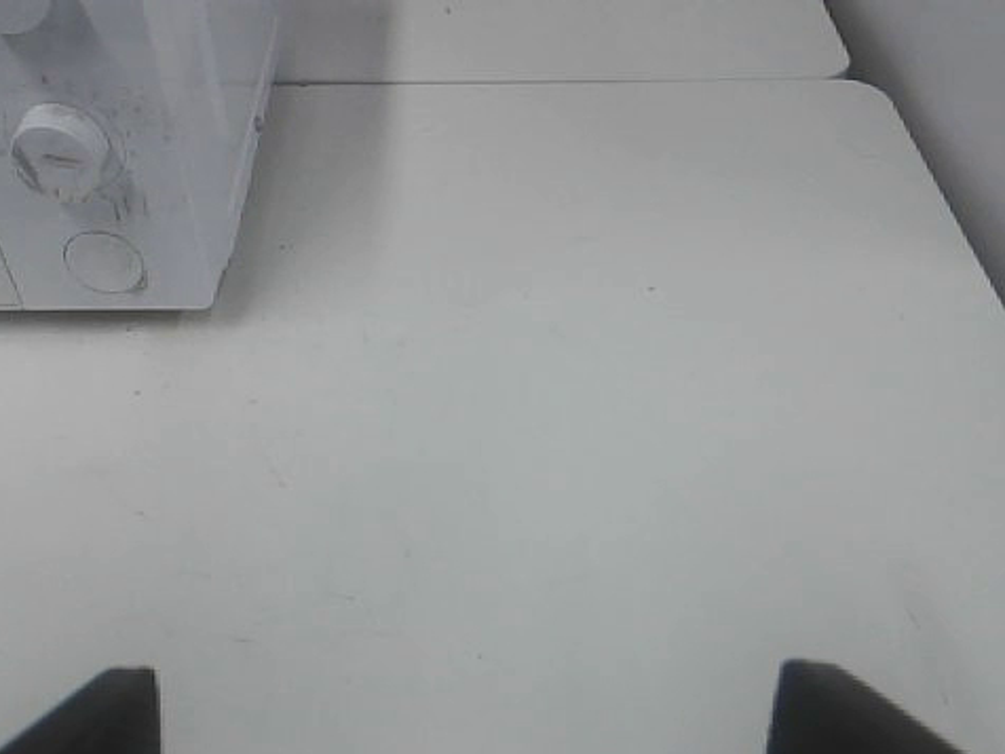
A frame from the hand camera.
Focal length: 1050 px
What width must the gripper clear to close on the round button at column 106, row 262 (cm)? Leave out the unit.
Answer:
3.5
